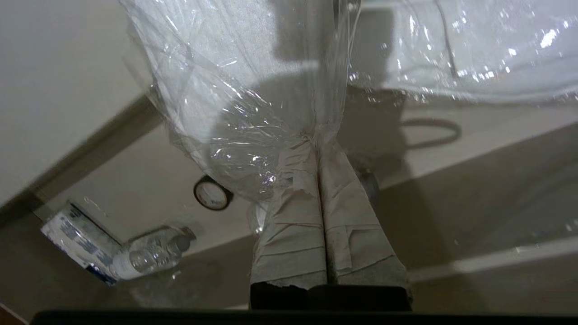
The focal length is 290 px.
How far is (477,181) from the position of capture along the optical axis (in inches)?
14.68

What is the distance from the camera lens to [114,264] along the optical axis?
584 millimetres

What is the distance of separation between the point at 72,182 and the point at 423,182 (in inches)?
24.43

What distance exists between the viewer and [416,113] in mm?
347

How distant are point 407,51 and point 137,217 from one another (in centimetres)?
54.3

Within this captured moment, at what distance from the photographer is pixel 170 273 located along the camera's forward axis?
0.609m

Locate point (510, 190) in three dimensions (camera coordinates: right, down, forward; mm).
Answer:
(275, 34, 366)

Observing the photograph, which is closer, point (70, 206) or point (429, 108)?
point (429, 108)

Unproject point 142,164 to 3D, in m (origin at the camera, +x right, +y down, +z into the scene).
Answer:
(-0.255, 0.002, 0.495)

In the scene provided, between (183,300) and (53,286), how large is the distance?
0.941 ft

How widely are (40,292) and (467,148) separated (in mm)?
822

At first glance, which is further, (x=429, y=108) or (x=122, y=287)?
(x=122, y=287)

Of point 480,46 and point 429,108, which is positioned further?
point 429,108

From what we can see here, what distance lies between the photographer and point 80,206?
589 millimetres

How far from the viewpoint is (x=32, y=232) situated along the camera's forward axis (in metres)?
0.622

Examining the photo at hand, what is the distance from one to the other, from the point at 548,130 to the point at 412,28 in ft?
0.660

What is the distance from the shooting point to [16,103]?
0.217m

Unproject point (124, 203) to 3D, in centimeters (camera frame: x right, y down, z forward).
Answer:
(-32.0, 7.7, 55.5)

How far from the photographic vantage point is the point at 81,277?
666 millimetres

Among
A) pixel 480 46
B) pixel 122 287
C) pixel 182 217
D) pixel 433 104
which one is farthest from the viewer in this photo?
pixel 122 287

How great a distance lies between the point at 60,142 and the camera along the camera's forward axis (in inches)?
8.04

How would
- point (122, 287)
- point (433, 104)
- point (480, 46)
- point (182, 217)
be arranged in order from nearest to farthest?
point (480, 46) < point (433, 104) < point (182, 217) < point (122, 287)

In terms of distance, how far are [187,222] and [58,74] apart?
1.212 ft
